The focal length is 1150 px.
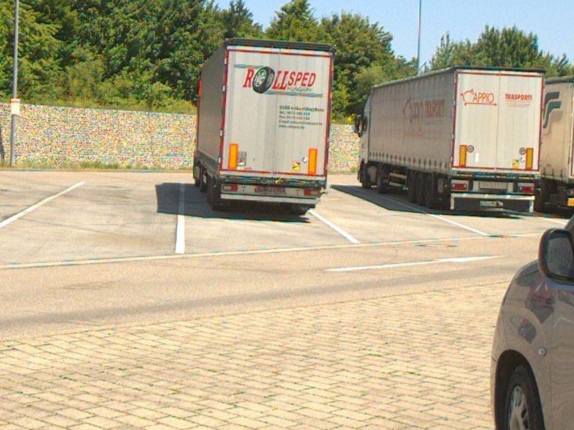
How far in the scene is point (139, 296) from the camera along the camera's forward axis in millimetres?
12555

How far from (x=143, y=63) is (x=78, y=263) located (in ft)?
136

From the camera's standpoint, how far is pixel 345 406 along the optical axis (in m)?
6.78

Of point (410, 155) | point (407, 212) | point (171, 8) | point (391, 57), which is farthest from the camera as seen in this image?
point (391, 57)

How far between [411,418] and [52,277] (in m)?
8.56

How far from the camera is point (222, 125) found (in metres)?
26.1

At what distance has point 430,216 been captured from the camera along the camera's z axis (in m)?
31.4

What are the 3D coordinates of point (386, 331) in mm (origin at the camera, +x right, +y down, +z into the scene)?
(827, 930, 9800)

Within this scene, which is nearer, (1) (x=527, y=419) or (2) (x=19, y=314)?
(1) (x=527, y=419)

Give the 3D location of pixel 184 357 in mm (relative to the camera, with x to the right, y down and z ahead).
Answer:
(-723, 958, 8066)

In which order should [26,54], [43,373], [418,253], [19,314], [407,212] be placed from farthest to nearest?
[26,54] > [407,212] > [418,253] > [19,314] > [43,373]

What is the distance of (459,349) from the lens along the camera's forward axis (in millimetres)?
8986

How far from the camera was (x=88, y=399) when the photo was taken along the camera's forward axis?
21.8 ft

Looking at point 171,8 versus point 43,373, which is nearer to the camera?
point 43,373

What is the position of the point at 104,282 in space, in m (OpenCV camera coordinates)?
(-2.26, 0.79, 14.04)

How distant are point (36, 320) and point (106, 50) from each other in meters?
46.7

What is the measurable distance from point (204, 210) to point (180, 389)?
2216 centimetres

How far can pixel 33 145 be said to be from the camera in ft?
160

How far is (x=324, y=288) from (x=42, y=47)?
41.0 meters

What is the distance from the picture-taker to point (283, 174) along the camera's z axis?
26.8 meters

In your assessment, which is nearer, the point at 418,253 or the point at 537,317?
the point at 537,317

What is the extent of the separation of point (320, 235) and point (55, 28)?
34.1m

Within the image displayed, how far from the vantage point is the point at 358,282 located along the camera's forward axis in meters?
14.6
